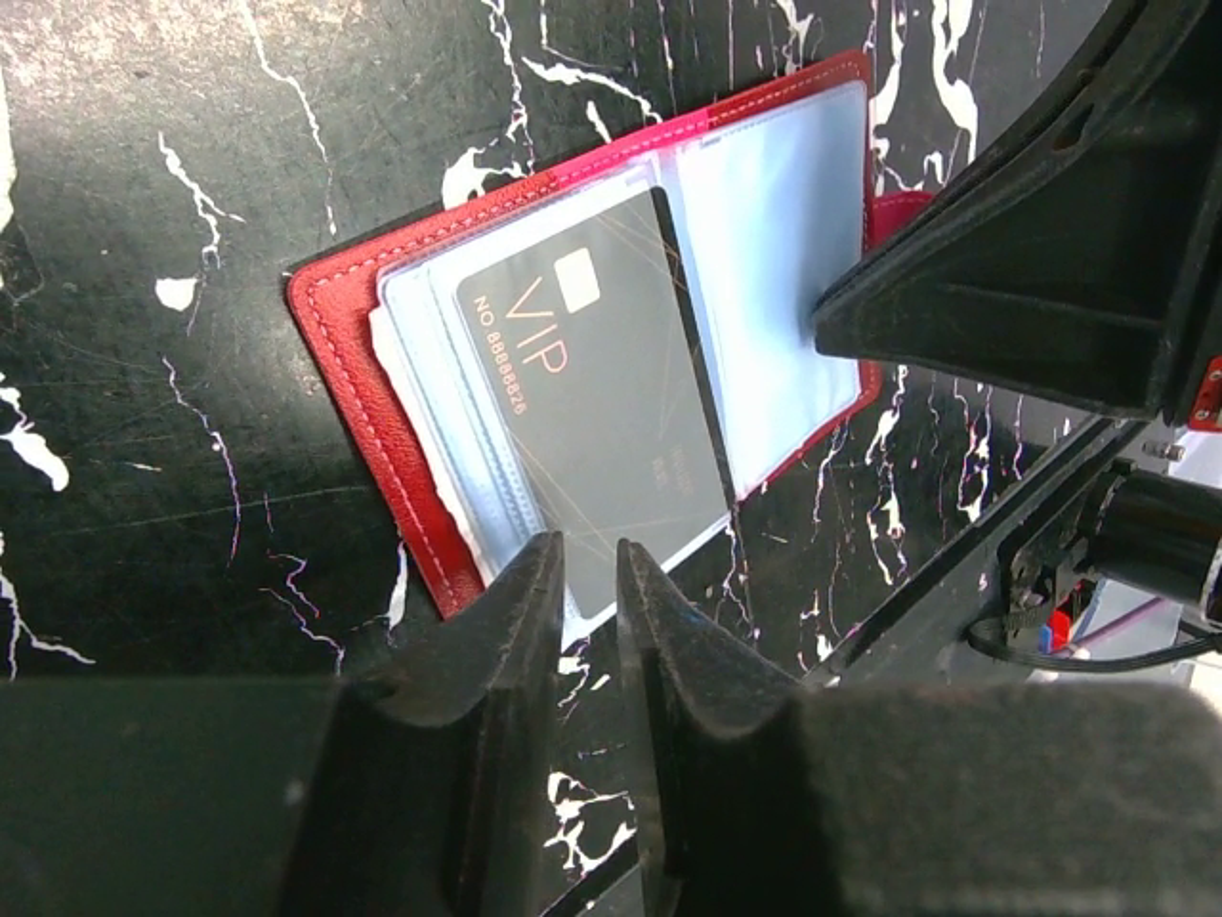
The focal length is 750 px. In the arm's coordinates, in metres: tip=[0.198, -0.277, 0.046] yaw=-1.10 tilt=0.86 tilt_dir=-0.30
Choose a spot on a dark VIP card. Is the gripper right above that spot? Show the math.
Dark VIP card: at (579, 325)
Spot straight below the gripper: (517, 519)
Offset right in the picture ≈ 0.016 m
Offset up in the picture ≈ 0.041 m
Picture right, in the arm's axes = (cos(yaw), sin(yaw)) = (cos(-1.10), sin(-1.10)) = (0.454, -0.891)
Picture up, in the arm's axes = (-sin(yaw), cos(yaw)) = (0.891, 0.454)
Move = offset right × picture right + offset up × picture up = 0.016 × (0.454, -0.891) + 0.041 × (0.891, 0.454) = (0.044, 0.004) m
Target = tip + move = (0.198, -0.277) + (0.044, 0.004) = (0.242, -0.273) m
Length of the move = √(0.044² + 0.004²) = 0.044 m
Lined up (within 0.02 m)? 0.044 ≥ 0.02, so no
